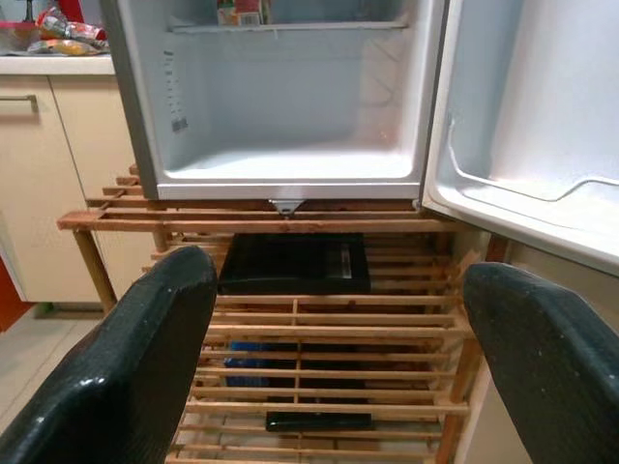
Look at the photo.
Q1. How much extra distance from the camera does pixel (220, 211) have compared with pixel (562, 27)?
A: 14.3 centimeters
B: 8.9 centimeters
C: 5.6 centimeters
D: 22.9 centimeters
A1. D

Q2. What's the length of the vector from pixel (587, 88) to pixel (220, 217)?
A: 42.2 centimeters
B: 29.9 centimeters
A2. A

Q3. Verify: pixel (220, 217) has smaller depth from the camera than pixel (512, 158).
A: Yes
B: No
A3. B

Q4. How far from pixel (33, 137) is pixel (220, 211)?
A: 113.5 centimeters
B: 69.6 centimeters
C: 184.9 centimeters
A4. B

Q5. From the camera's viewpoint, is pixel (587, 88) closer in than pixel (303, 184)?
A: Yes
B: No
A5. A

